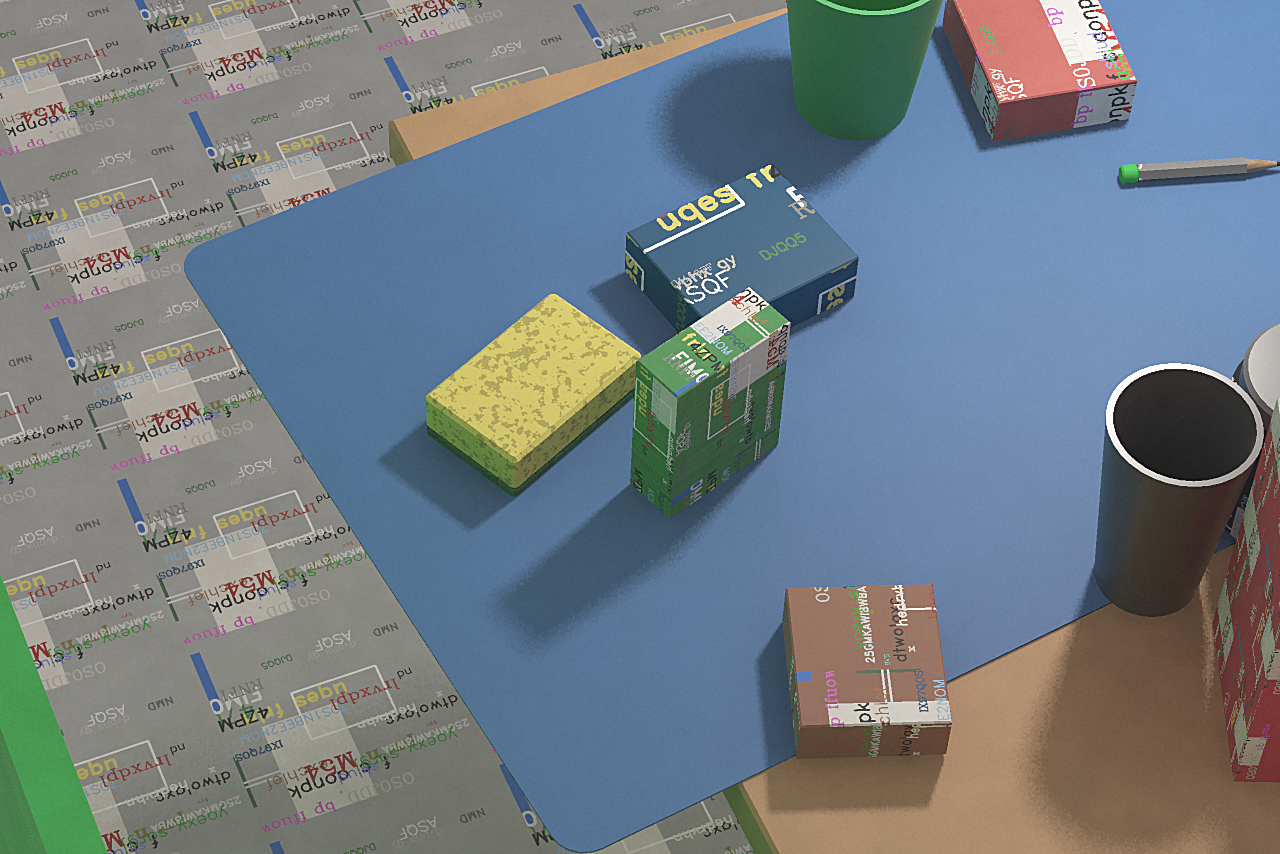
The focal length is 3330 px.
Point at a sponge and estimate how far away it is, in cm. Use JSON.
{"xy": [532, 394], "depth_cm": 158.7}
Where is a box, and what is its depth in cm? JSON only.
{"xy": [708, 402], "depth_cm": 153.2}
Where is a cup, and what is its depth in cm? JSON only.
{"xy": [1158, 512], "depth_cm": 148.0}
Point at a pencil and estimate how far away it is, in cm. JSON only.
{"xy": [1192, 169], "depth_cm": 172.2}
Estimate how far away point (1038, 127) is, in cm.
174.0
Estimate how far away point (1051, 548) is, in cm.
157.7
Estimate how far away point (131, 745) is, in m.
2.31
